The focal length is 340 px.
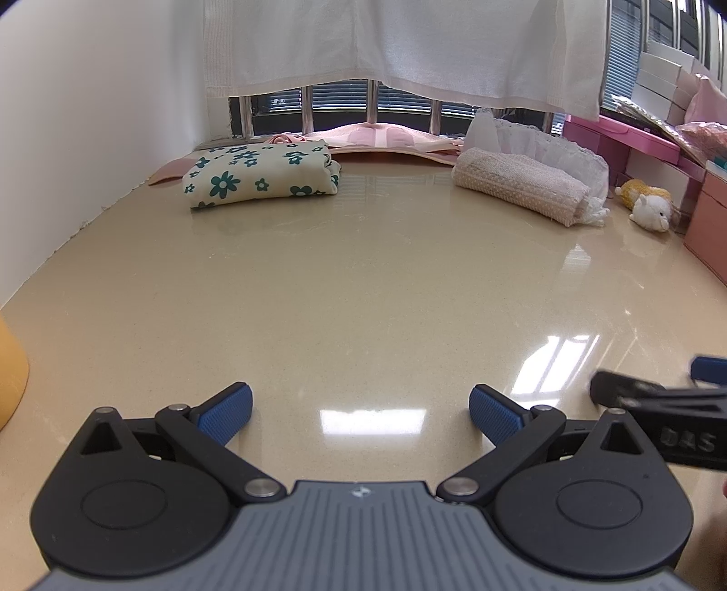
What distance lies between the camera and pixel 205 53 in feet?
1.53

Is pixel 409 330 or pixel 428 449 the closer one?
pixel 428 449

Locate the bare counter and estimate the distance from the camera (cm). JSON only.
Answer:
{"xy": [364, 282], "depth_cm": 23.8}

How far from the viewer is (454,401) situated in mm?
158

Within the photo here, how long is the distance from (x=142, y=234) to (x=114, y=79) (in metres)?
0.32

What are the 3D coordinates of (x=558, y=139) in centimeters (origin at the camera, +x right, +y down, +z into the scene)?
(32.1, -27.1, 44.1)

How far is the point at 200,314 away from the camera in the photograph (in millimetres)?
208

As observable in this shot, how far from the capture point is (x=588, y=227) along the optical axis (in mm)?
339

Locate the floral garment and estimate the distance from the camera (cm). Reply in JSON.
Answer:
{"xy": [261, 175], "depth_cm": 33.6}

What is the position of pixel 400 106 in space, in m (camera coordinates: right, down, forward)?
(0.086, -0.433, 0.649)

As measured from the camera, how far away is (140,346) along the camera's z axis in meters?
0.18

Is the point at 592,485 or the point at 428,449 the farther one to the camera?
the point at 428,449

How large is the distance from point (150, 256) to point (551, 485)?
0.33 m

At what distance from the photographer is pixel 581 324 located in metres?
0.20

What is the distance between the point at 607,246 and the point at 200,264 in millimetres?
409

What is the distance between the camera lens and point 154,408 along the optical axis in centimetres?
14.8

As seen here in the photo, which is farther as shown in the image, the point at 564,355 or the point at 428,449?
the point at 564,355

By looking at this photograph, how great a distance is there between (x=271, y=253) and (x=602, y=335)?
25.9 centimetres

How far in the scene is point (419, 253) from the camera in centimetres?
27.0
